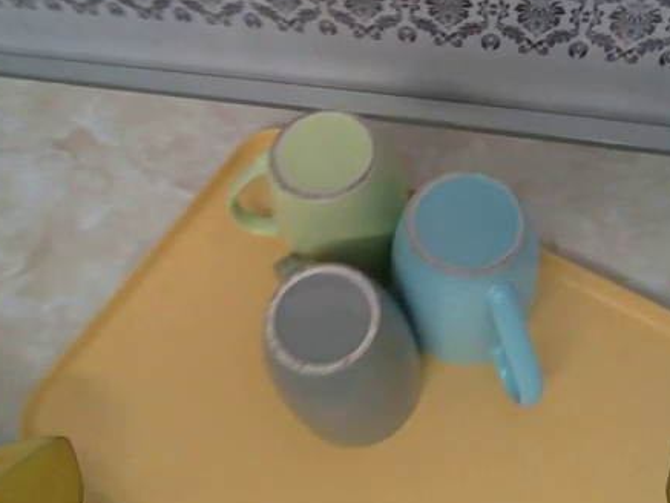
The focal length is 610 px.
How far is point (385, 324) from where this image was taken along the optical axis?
0.892ft

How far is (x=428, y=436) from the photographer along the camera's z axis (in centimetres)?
33.9

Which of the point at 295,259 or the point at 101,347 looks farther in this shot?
the point at 101,347

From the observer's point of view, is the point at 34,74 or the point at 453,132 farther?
the point at 34,74

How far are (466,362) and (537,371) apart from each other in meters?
0.063

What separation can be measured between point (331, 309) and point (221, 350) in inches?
5.30

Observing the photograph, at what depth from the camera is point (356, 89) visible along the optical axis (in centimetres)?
48.4

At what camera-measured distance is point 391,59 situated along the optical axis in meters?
0.451

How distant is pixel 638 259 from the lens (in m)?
0.366

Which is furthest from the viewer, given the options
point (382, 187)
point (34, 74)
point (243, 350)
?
point (34, 74)

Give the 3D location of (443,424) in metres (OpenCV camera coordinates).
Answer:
(0.062, 0.098, 0.340)

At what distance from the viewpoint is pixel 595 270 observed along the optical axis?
1.204 feet

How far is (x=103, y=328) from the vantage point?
0.402 meters

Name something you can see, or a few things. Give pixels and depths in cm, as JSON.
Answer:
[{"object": "grey mug", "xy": [338, 358], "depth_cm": 26.2}, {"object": "smooth orange-yellow tray", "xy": [601, 477], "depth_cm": 31.3}, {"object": "pale green mug", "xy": [325, 178], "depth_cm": 30.4}, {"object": "light blue mug", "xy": [463, 259], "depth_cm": 27.1}]

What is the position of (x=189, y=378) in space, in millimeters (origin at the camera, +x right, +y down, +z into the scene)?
(-89, 78, 378)

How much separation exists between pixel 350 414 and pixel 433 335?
2.50 inches

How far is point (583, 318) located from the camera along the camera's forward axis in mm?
352

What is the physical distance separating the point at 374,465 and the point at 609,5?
0.310 metres
